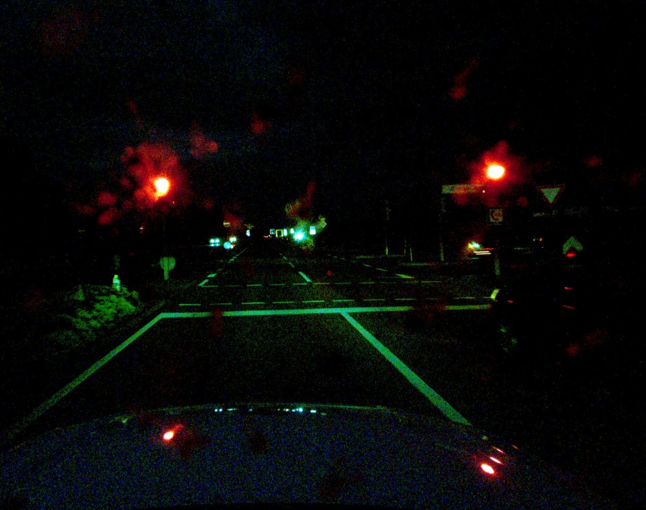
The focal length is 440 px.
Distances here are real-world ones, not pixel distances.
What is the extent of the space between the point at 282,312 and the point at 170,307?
252 centimetres

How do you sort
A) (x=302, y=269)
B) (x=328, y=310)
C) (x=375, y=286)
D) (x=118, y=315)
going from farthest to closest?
(x=302, y=269), (x=375, y=286), (x=328, y=310), (x=118, y=315)

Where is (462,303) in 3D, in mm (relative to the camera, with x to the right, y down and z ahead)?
(2868, 998, 10027)

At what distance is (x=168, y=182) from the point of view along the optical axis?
1403 cm

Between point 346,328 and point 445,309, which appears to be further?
point 445,309

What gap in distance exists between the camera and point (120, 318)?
278 inches

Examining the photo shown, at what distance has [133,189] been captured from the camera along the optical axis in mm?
37524

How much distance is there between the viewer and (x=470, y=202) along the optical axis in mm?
15260

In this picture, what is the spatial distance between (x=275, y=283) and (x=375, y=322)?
6.89m

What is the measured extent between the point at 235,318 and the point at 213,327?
92cm

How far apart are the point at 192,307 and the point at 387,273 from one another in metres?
9.97

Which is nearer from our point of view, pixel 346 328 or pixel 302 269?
pixel 346 328

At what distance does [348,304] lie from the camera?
970 cm

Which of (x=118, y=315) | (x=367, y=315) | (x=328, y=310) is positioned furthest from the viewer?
(x=328, y=310)

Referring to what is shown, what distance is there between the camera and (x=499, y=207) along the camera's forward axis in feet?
49.5

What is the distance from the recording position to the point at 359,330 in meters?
7.21

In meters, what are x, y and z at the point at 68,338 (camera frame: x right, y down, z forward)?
(-3.15, 1.04, 5.13)

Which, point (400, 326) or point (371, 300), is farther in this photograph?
point (371, 300)

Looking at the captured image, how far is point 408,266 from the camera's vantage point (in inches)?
838

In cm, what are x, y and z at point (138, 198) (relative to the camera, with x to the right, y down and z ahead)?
(-1666, -498, 3787)

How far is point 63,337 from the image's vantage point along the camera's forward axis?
16.6 ft

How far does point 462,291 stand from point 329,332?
6243 mm

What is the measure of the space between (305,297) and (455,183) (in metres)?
14.3
